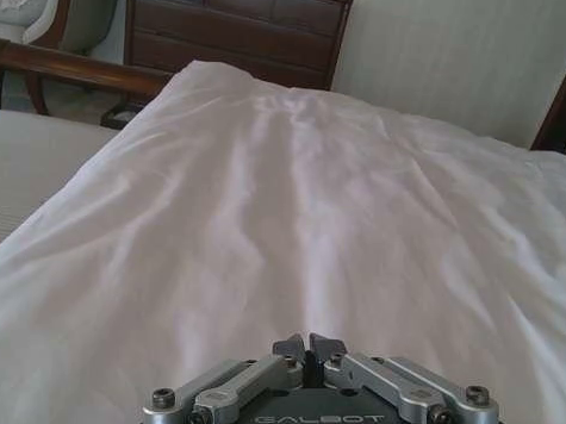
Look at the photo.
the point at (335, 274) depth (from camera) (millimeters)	433
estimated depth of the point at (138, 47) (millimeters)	2552
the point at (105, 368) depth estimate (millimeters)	268
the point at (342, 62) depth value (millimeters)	3074
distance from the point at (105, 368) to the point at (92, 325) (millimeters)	36
